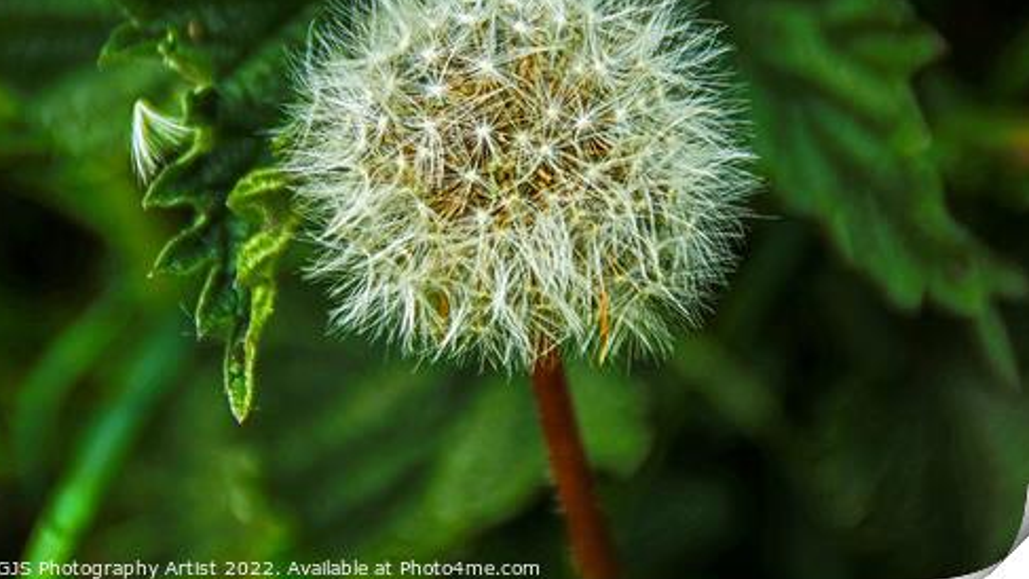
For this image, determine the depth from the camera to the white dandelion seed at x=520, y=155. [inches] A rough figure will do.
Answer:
Around 9 in
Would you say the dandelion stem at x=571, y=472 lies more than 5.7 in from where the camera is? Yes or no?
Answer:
Yes
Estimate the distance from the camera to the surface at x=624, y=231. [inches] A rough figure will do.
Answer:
Around 9 in
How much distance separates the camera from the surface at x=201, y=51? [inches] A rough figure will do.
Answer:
Around 10 in
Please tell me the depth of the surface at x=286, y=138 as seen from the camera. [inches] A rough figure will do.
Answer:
Around 9 in
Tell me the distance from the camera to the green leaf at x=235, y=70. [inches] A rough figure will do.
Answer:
Around 10 in
